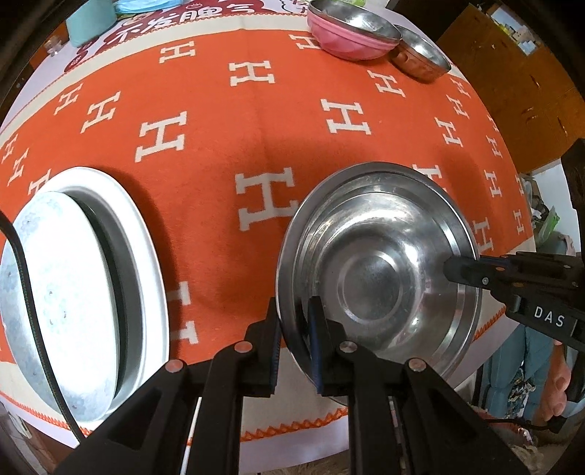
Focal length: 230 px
Between the table seen at (227,145) and point (329,328), how far is it in millimeters? A rough figure will do. Leave out the unit.
151
Looking at this photo, what's the depth of the steel basin seen at (376,277) in millimeters? A rough figure will do. Leave out the unit.
161
depth from camera for the table seen at (227,145)
(in millimeters) A rough figure will do. Leave out the unit.
162
